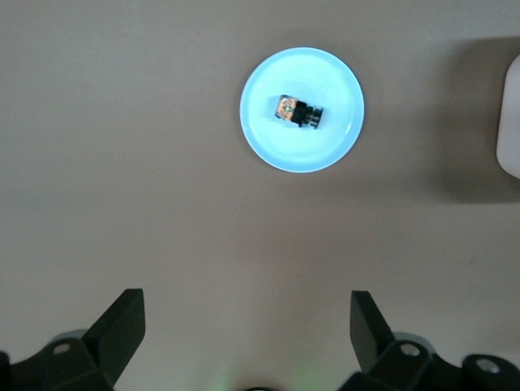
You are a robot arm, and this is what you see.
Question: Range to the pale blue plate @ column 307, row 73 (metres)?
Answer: 0.525 metres or so.

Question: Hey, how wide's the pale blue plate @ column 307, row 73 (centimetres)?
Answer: That'd be about 18.6 centimetres.

